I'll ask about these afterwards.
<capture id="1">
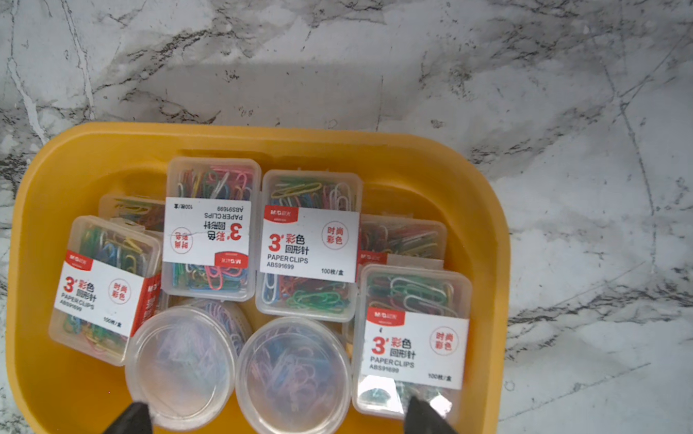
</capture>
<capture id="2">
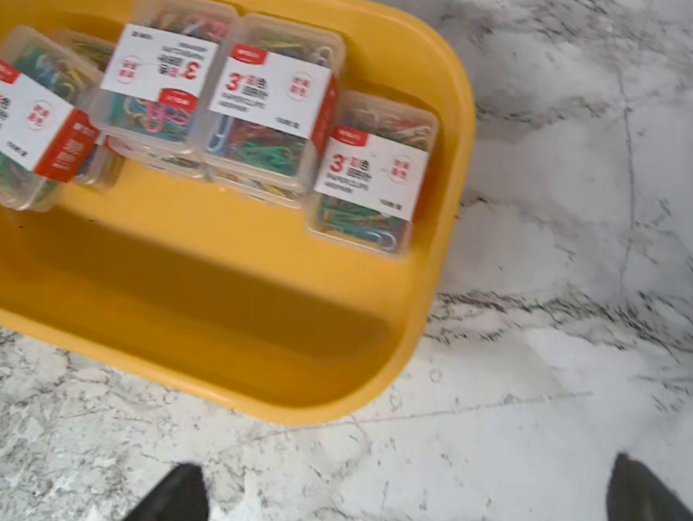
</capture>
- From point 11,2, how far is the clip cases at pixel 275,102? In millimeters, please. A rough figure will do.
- 145 mm
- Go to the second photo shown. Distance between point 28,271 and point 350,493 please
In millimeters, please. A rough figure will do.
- 190 mm
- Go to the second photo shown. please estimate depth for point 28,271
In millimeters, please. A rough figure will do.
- 287 mm
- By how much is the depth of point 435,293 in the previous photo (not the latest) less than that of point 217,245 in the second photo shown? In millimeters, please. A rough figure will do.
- 103 mm
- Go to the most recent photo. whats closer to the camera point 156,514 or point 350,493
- point 156,514
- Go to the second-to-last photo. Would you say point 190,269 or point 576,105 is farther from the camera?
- point 576,105
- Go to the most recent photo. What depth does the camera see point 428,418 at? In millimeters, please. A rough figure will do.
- 259 mm
